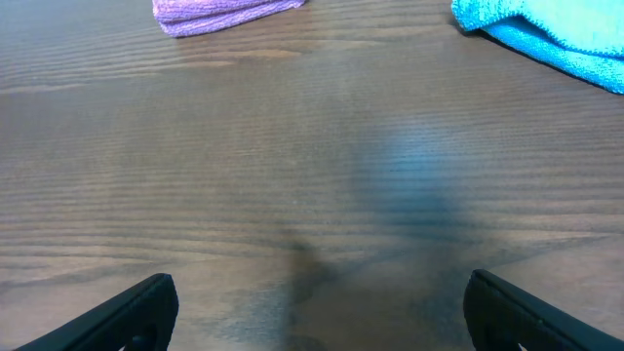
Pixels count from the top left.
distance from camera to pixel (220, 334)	17.3 centimeters.
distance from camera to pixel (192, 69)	29.2 centimeters.
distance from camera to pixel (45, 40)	36.1 centimeters.
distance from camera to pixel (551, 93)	21.8 centimeters.
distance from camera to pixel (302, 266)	18.5 centimeters.
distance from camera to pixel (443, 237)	18.0 centimeters.
